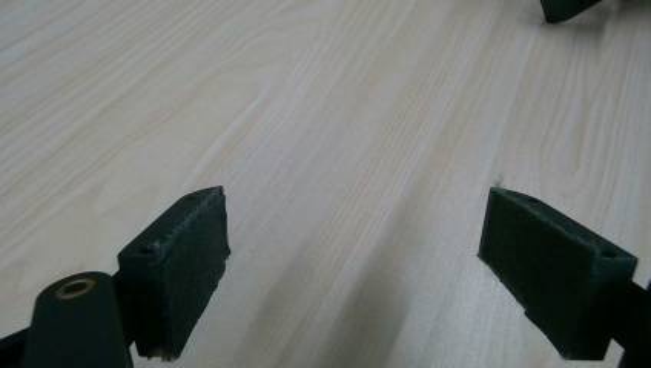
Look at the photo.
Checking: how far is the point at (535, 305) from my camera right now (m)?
0.077 m
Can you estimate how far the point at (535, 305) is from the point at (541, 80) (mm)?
169 mm
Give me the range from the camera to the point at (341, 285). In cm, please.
13.3 cm
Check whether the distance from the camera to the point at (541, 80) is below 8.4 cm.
nope
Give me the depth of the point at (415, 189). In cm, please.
15.6 cm
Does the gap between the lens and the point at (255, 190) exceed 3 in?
yep
